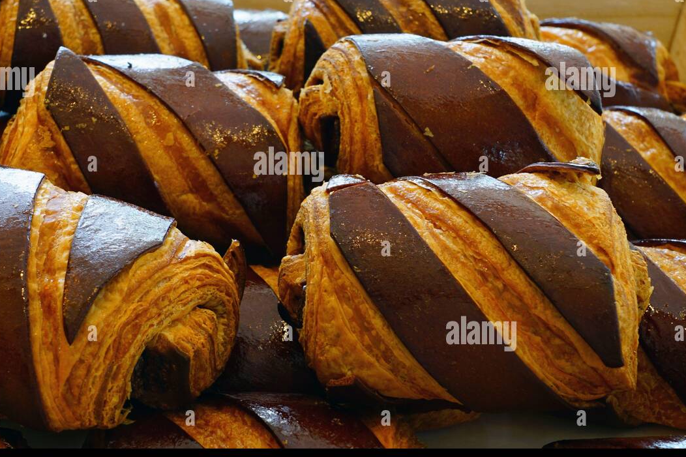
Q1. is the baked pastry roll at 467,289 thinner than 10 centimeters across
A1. Yes.

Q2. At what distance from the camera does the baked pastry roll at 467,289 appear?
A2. It's 36.8 centimeters away.

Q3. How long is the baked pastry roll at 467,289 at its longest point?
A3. It comes to about 11.5 centimeters.

